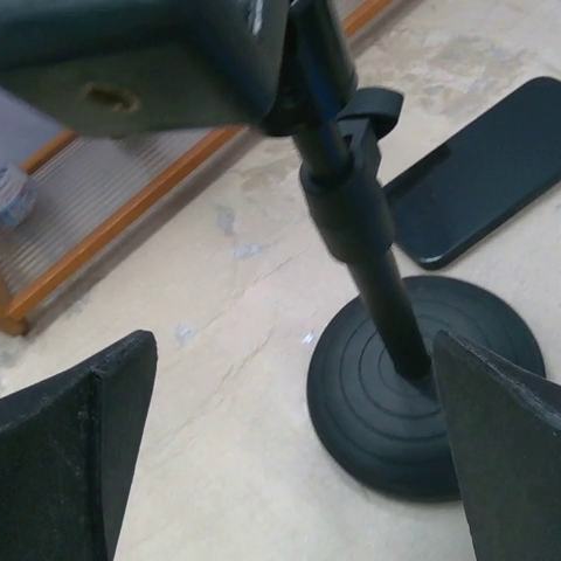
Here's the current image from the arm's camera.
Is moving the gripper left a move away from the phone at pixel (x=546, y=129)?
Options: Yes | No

Yes

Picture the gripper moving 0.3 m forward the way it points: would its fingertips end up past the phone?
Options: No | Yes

Yes

